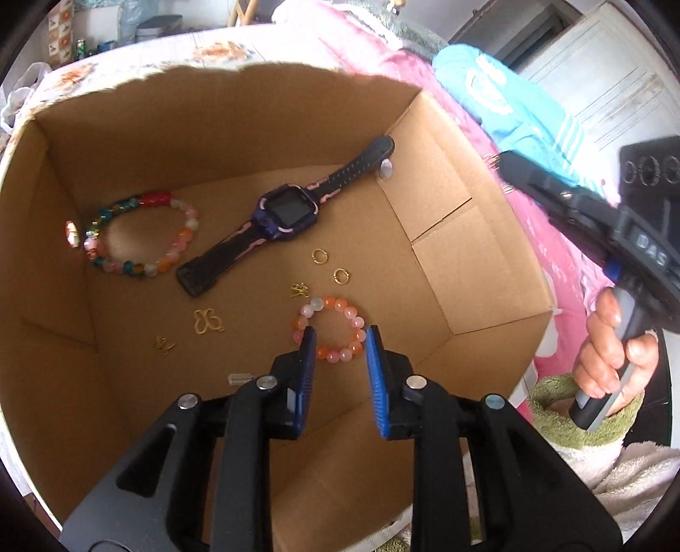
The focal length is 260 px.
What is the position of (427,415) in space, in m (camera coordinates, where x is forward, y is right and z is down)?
(0.063, 0.024, 0.041)

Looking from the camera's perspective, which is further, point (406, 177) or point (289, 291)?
point (406, 177)

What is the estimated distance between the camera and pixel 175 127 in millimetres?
120

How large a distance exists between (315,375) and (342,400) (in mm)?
28

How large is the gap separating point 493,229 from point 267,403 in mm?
190

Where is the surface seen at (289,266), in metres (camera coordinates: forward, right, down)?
(0.192, -0.039, -0.003)

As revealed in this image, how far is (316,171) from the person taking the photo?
23.7 cm

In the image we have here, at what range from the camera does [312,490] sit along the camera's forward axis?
8.9 cm

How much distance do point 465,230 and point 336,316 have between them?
0.415 ft

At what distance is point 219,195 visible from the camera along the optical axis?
0.186m

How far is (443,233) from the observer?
219 millimetres

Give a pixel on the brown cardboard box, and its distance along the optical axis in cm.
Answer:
(446, 263), 22.5 cm

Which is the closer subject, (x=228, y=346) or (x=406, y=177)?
(x=228, y=346)

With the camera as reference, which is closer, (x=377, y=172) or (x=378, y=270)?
(x=378, y=270)

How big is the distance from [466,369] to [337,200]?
0.179 metres

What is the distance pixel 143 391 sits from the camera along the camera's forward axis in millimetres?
117

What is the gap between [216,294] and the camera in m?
0.162

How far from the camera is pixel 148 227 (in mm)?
152
